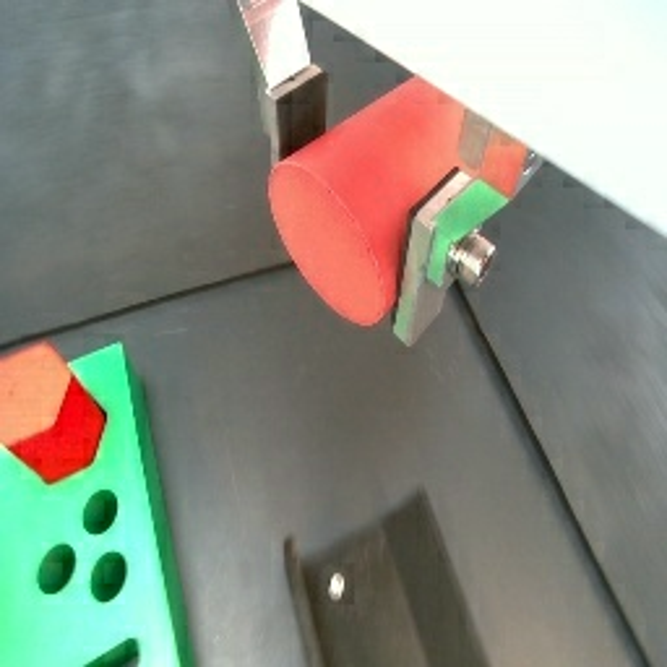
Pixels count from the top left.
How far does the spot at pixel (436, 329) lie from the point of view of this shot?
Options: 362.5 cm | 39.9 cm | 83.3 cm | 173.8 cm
39.9 cm
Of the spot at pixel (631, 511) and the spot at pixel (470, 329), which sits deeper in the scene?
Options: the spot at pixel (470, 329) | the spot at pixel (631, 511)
the spot at pixel (470, 329)
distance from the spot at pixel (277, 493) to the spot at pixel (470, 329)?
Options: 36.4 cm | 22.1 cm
22.1 cm
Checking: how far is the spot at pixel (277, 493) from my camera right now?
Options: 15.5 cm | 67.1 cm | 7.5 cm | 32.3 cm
32.3 cm
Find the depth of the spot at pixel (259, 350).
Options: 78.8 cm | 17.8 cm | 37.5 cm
37.5 cm
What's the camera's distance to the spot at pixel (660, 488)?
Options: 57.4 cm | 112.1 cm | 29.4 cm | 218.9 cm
29.4 cm
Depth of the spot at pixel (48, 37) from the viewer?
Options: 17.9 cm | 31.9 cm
31.9 cm
